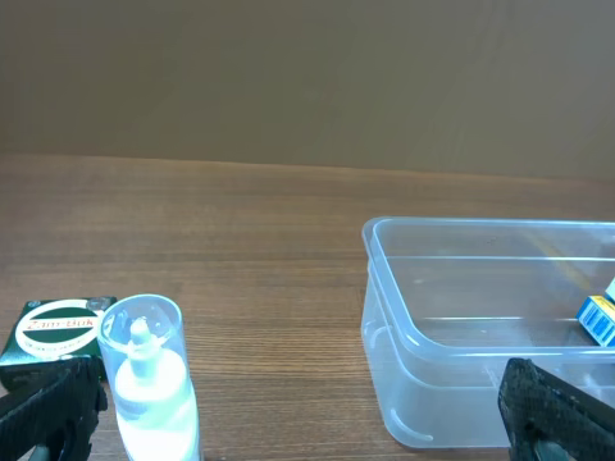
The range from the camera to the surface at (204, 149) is 60 cm.
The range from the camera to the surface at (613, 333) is 33 cm.
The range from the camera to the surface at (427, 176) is 62 cm.
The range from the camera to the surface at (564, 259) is 34 cm.
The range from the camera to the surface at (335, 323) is 35 cm.
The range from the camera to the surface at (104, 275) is 38 cm.
